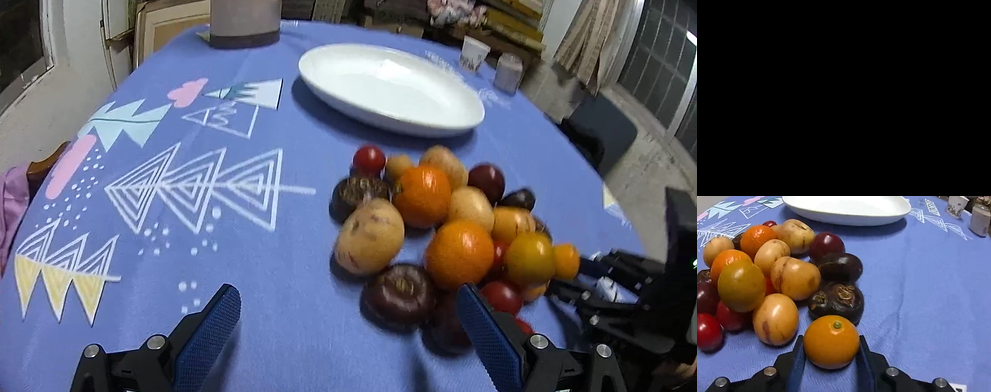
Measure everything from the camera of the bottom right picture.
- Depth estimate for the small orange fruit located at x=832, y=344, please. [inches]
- 3.8in.
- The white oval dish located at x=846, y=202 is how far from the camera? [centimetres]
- 31.7cm.
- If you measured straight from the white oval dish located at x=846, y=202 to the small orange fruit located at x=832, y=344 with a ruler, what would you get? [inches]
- 12.9in.
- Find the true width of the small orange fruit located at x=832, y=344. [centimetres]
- 3.6cm.
